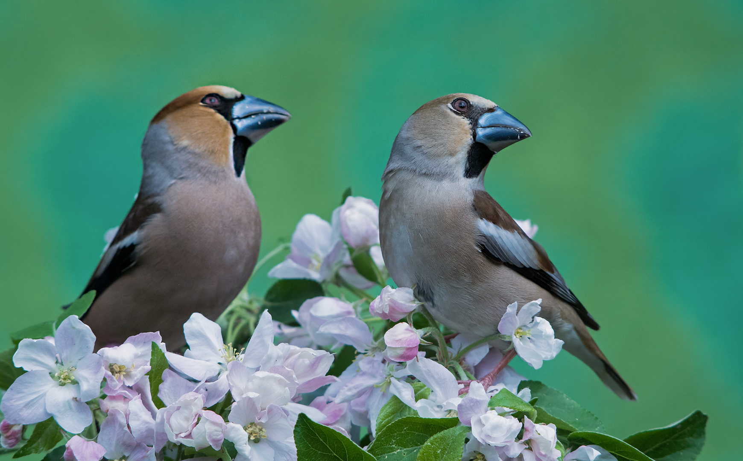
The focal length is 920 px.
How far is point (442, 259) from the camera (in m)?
0.337
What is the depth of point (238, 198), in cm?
40.4
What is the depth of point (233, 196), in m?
0.402
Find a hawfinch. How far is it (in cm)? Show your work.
Pixel: (472, 229)
Edge pixels: (405, 122), (628, 398)
Size in pixels = √((628 − 405)² + (398 − 122)²) = 355 px
Real size ≈ 13.5 cm
Distance = focal length × real size ÷ size in pixels = 920 × 13.5 ÷ 355 = 35.0 cm
